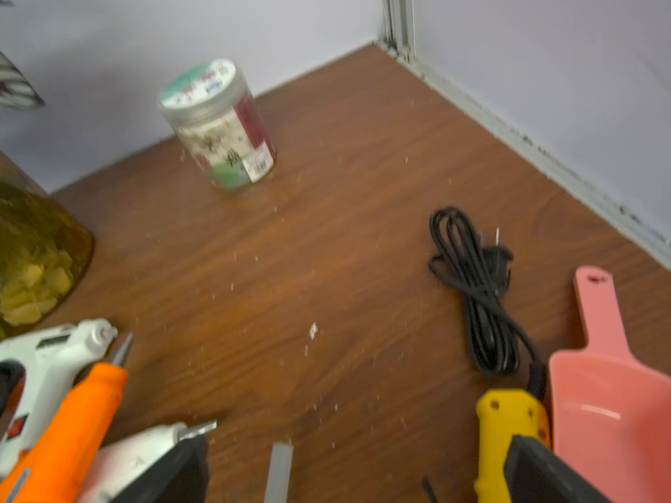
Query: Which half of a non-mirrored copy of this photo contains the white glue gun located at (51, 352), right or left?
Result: left
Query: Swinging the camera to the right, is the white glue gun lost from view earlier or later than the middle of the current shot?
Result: earlier
